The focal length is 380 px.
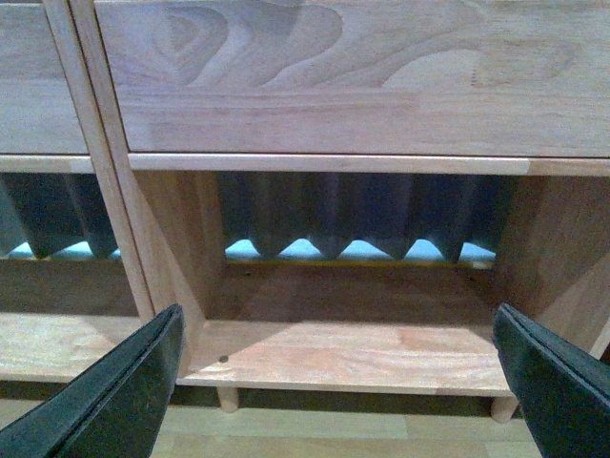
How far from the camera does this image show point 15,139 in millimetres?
382

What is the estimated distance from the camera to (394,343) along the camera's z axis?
2.164 ft

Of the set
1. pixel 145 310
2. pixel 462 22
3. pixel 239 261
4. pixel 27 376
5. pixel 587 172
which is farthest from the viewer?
pixel 239 261

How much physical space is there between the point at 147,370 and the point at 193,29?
12.37 inches

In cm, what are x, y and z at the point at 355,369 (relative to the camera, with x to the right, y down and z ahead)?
(8.1, 22.1, 61.3)

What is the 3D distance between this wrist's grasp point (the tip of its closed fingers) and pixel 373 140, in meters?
0.288

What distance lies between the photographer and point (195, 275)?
600 mm

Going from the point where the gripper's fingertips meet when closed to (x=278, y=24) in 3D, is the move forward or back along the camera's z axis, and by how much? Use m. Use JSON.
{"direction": "forward", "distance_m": 0.209}

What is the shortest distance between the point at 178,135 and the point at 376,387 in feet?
1.528

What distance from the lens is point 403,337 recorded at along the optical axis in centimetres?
67.4

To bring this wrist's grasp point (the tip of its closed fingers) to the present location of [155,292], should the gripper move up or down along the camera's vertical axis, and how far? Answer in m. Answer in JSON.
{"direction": "down", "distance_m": 0.052}

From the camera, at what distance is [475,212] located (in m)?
0.753

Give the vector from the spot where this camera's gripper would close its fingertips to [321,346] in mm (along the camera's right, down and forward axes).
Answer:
(20, 173, 553)

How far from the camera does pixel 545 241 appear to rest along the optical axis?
0.586 meters

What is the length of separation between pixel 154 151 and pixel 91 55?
0.315 ft

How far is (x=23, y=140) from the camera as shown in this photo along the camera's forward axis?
15.04 inches

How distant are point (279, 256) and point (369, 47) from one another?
59.9cm

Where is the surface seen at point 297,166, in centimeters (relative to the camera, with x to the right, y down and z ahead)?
(-0.7, -6.7, 38.0)

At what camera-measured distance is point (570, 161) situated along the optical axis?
0.362 m

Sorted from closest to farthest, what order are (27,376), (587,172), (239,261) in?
(587,172) → (27,376) → (239,261)

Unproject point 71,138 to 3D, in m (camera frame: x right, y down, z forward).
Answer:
(-0.235, -0.095, 0.378)

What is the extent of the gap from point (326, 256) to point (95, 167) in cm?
52.6

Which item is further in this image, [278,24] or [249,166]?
[249,166]

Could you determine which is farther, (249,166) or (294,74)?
(249,166)

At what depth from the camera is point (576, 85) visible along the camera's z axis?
12.79 inches

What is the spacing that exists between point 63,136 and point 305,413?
0.577 m

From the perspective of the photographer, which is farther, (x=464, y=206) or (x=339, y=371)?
(x=464, y=206)
